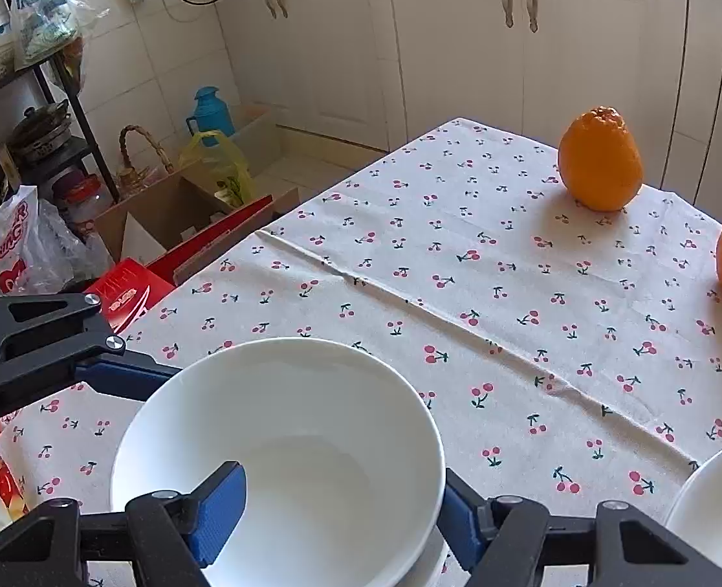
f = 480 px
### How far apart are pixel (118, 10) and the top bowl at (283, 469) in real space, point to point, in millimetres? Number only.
1777

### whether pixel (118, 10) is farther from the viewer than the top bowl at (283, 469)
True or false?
True.

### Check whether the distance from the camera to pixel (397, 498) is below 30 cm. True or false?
True.

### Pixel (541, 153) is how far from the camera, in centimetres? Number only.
48.4

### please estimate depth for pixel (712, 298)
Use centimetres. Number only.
31.3

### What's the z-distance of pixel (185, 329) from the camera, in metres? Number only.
0.348

